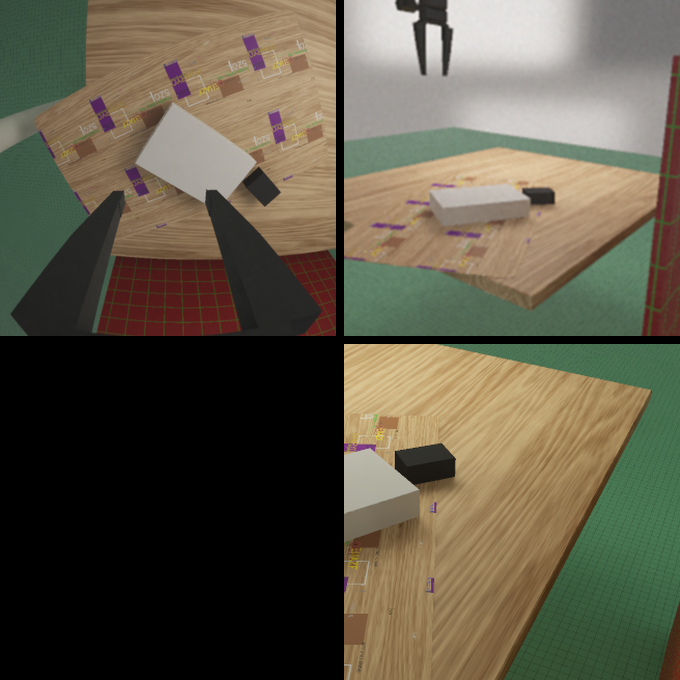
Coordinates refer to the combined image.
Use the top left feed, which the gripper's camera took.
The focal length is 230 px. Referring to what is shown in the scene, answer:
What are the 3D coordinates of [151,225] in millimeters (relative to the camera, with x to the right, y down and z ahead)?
(-44, 150, 582)

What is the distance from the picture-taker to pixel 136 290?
0.711 m

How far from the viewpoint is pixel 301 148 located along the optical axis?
1.612 ft

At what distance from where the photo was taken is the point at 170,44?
1.349 feet

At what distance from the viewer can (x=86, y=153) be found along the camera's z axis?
50.4 centimetres

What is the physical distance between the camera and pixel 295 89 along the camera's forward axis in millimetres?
436

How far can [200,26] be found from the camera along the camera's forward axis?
394 millimetres

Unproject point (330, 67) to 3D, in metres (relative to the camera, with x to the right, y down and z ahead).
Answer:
(0.390, -0.240, 0.410)

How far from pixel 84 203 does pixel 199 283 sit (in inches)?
19.90

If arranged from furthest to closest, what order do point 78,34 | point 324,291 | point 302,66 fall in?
point 78,34 > point 324,291 > point 302,66

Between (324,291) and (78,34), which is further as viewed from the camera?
(78,34)

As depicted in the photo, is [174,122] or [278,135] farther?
[278,135]

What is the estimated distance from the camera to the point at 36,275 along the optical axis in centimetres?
168.6

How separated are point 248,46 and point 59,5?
1.064 meters

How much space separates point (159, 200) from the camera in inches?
21.68

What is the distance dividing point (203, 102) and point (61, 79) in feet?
3.055

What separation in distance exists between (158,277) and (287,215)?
0.504 metres
